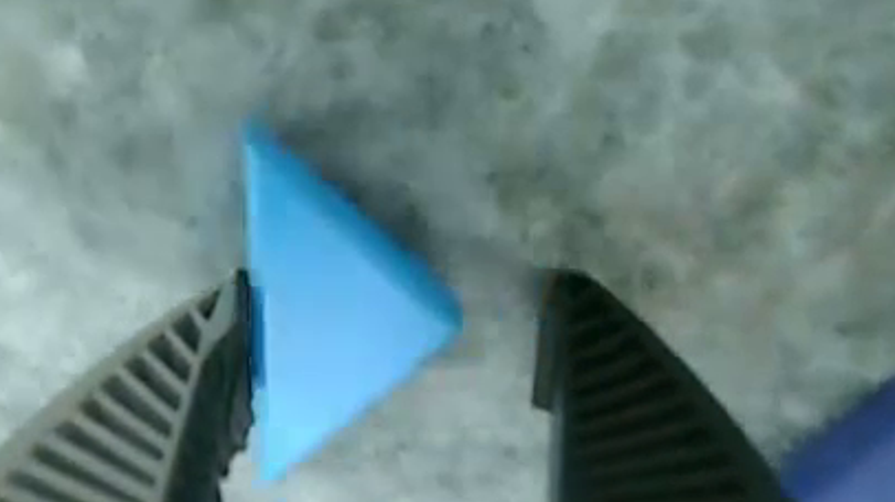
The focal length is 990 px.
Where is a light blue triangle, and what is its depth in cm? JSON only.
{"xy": [325, 300], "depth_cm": 11.4}
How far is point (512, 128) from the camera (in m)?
0.113
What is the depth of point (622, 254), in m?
0.119
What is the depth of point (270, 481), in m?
0.132
